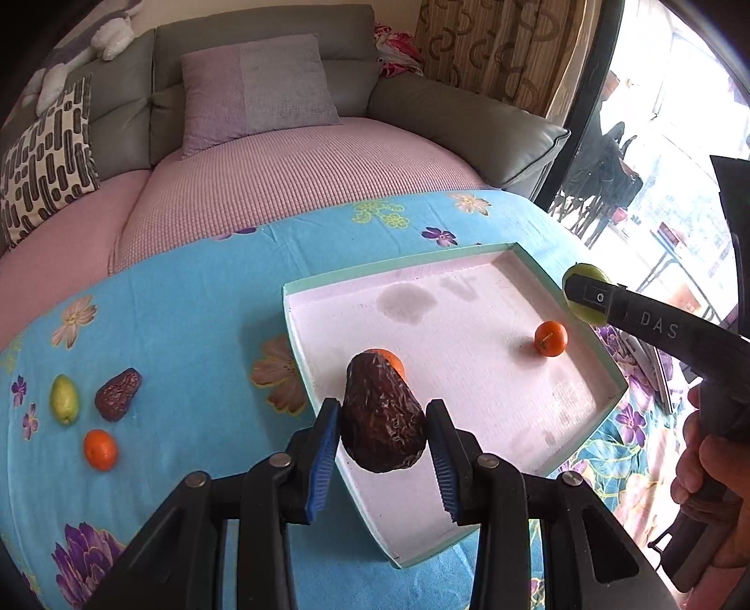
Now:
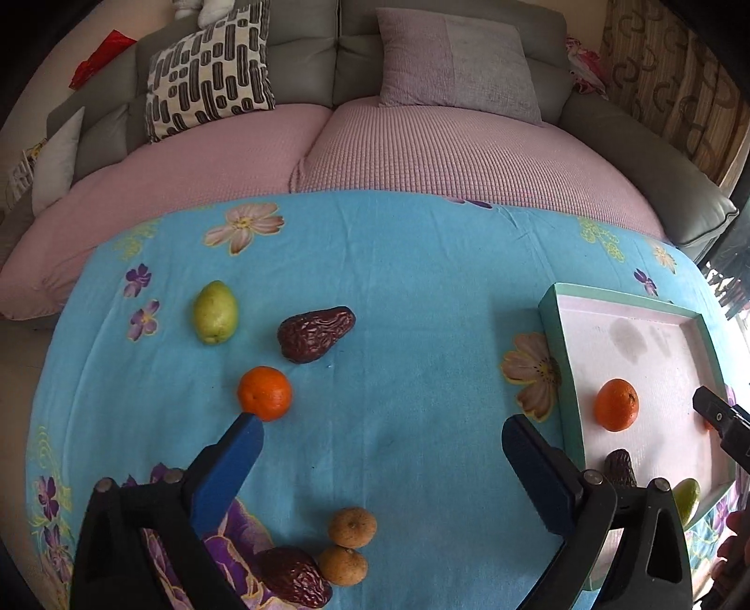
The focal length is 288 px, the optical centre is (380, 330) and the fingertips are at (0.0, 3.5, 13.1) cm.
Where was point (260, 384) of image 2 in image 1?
[91, 444]
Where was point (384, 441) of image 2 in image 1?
[175, 461]
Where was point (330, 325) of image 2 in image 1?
[121, 386]
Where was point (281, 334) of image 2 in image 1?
[96, 403]
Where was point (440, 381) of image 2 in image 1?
[203, 404]
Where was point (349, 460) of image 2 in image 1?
[158, 481]
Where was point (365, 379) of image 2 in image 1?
[155, 419]
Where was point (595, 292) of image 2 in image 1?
[347, 273]
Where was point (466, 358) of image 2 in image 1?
[222, 378]
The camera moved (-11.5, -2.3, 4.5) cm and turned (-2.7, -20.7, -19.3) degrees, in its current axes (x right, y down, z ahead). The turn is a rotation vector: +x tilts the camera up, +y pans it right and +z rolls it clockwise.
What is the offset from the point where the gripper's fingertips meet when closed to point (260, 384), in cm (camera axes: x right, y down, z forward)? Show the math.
Same point in image 1: (91, 444)
Lens distortion: large, but it mostly cancels out here
Corrected for the turn = (91, 444) rotated by (2.7, 20.7, 19.3) degrees = (237, 342)
Shift in y = 342 − 384 = -42 px
Pixels from centre = 342 − 330 = 12 px
Depth = (focal length × move down − pixels from centre × move ahead) / shift = (288 × (-2.3) − 12 × 4.5) / (-42) = (-662.4 − 54) / (-42) = -716.4 / (-42) = 17.1 cm
Right of the camera ≈ -7.7 cm
Down from the camera ≈ 3.4 cm
From the fingertips = (right, down, depth) − fingertips = (-7.7, 3.4, 17.1) − (0.0, 3.5, 13.1) = (-7.7, -0.1, 4.0) cm
Between the fingers? no
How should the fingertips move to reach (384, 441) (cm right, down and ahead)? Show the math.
Same point in image 1: (175, 461)
Lens distortion: too large to triangulate
Depth ≈ 16.9 cm
Right of the camera ≈ 0.3 cm
Down from the camera ≈ 6.8 cm
From the fingertips = (right, down, depth) − fingertips = (0.3, 6.8, 16.9) − (0.0, 3.5, 13.1) = (0.3, 3.3, 3.8) cm
Between the fingers? no
